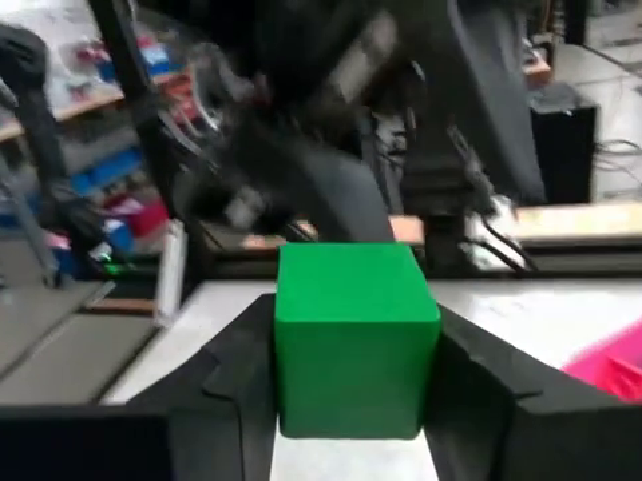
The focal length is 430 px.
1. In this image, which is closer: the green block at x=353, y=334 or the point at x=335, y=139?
The green block at x=353, y=334.
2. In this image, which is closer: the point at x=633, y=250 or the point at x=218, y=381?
The point at x=218, y=381.
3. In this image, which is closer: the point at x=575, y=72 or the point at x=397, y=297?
The point at x=397, y=297.
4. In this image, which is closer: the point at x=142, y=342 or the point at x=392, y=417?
The point at x=392, y=417.
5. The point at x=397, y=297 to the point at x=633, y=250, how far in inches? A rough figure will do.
22 in.
